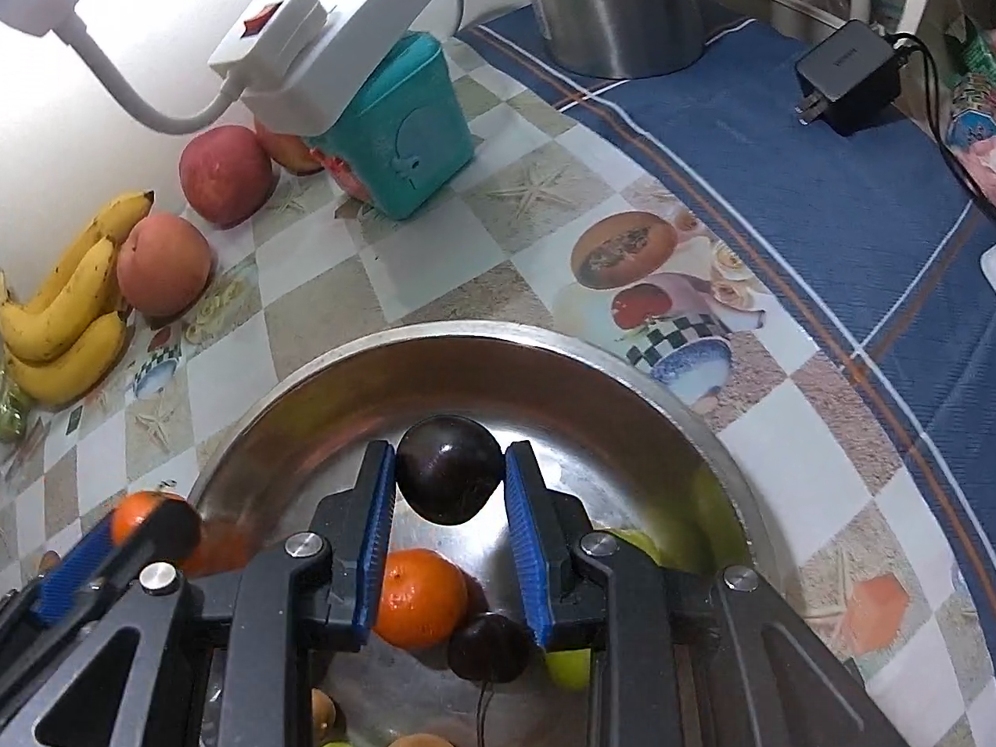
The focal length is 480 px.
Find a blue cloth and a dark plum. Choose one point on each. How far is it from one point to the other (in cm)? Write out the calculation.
Blue cloth: pixel (838, 232), depth ≈ 17.1 cm
Dark plum: pixel (448, 479), depth ≈ 11.2 cm
Gap across the image ≈ 20.8 cm
Depth gap = 17.1 - 11.2 = 5.9 cm
Straight-line distance = √(gap across the image² + depth gap²) = √(20.8² + 5.9²) = 21.6 cm
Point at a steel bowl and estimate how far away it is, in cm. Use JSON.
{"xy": [692, 425], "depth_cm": 13.3}
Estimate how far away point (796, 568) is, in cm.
12.0
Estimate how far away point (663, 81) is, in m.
0.262
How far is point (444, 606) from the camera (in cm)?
13.8
